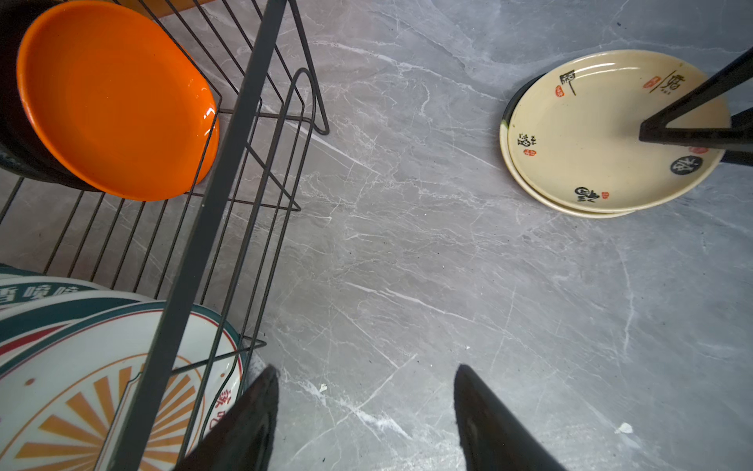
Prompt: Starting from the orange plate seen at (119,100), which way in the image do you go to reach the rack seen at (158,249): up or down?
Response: Down

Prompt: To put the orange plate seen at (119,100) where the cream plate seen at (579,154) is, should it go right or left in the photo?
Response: Right

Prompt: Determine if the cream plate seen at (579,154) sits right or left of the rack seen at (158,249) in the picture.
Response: Right

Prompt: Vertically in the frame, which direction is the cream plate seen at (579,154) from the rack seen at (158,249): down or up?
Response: Up

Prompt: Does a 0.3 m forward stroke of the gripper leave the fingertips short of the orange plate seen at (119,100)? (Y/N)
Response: N

